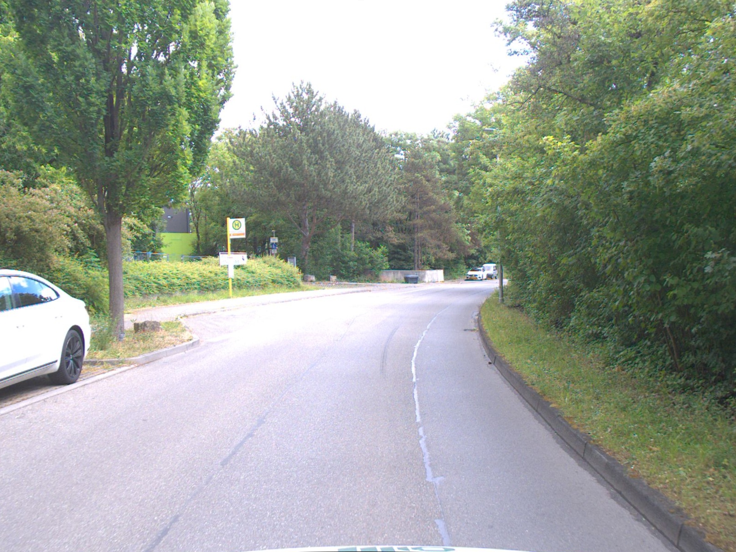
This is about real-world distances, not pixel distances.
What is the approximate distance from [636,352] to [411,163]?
61983 millimetres

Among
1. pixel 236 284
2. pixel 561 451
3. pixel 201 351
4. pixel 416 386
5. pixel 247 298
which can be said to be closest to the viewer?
pixel 561 451

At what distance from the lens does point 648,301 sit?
8.49 m

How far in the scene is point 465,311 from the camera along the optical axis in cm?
2591

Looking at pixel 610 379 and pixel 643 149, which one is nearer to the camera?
pixel 643 149

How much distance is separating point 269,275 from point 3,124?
20172 millimetres

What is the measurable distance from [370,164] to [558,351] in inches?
1882

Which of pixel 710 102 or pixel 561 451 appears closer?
pixel 561 451

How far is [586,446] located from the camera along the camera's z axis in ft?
21.0

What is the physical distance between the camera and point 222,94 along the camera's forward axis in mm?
14496

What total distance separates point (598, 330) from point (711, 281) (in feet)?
15.9

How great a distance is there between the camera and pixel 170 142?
12.8m

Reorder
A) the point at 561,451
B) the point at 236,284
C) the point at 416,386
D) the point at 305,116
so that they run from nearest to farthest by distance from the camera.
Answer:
the point at 561,451 → the point at 416,386 → the point at 236,284 → the point at 305,116

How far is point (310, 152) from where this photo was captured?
52476mm

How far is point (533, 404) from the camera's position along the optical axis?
349 inches

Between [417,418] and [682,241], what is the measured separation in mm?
3416

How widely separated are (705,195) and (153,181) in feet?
30.0

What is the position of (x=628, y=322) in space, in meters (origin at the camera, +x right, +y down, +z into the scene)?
(3.83, 0.65, 10.96)

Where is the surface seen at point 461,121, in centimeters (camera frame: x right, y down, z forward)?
(362, -572, 2881)

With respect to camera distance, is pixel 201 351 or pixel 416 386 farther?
pixel 201 351

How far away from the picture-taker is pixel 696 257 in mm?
8896

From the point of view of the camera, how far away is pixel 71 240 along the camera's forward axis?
18.9 meters

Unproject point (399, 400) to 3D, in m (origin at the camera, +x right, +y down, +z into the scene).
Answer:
(0.38, 1.42, 8.92)
